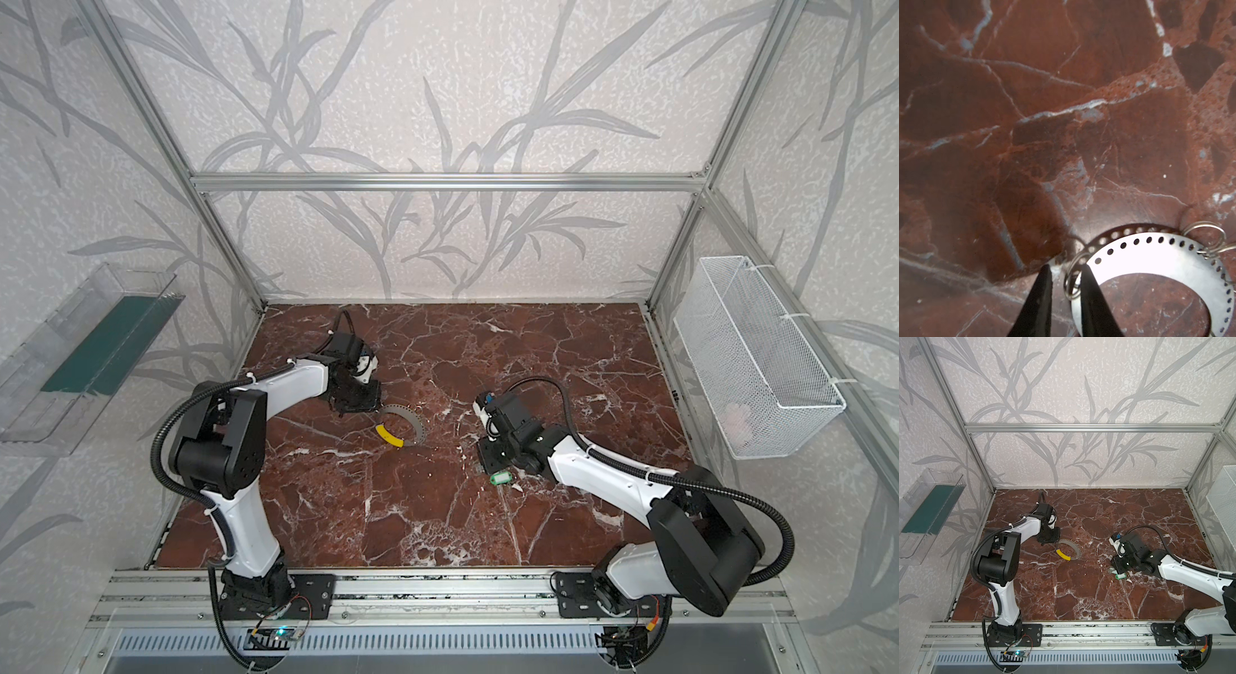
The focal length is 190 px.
Depth reading at point x=1146, y=266, in centimeters? Leave out the unit.
Answer: 11.5
Depth of point x=937, y=145 from the viewer, in centimeters? Leave out the unit.
Answer: 8.0
Quick one: depth of point x=1177, y=261, in centimeters? Leave out the unit.
Answer: 12.0
From where this photo was taken, how far away is point x=1213, y=107, in centimeters? Leave out the unit.
Answer: 10.9
Find the distance between point x=1101, y=39 and the camera. Give it in centimeters. Leave out the unit.
Answer: 8.8
the depth at point x=965, y=124, in centimeters? Leave out the unit.
Answer: 8.1
Point x=1103, y=79 is how far from the camera, in centimeters? Leave out the unit.
Answer: 9.2
